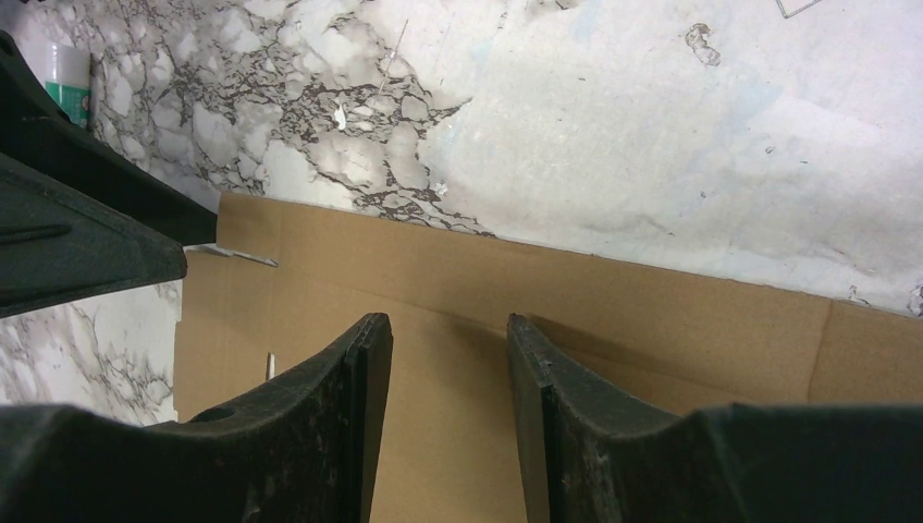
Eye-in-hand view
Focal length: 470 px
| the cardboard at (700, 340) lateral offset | right: 0.07 m |
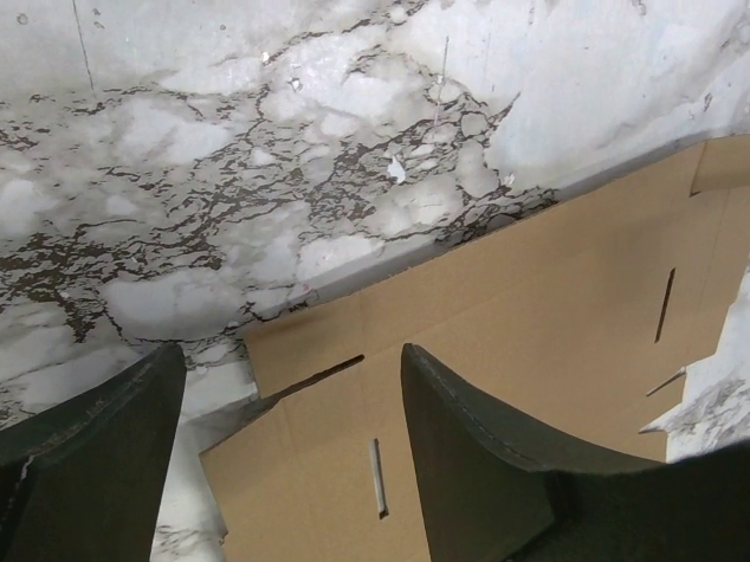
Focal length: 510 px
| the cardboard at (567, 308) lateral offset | right: 0.13 m |
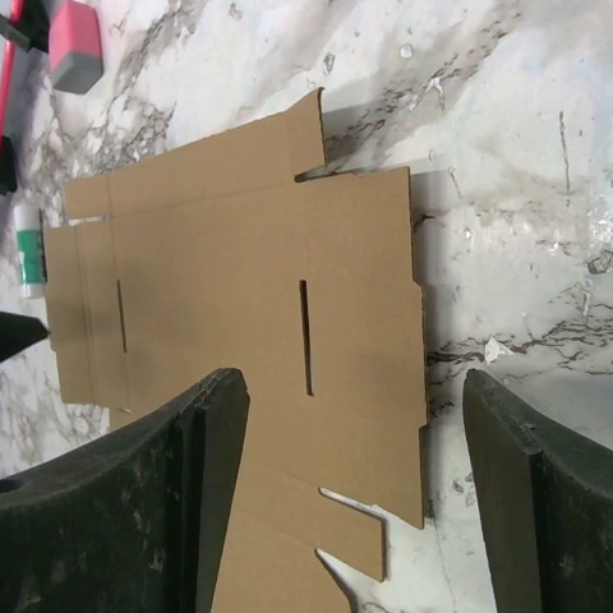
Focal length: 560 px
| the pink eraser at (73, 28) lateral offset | left: 0.19 m |
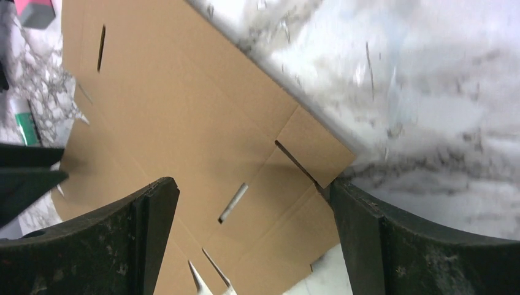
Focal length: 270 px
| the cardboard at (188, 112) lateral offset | left: 0.05 m |
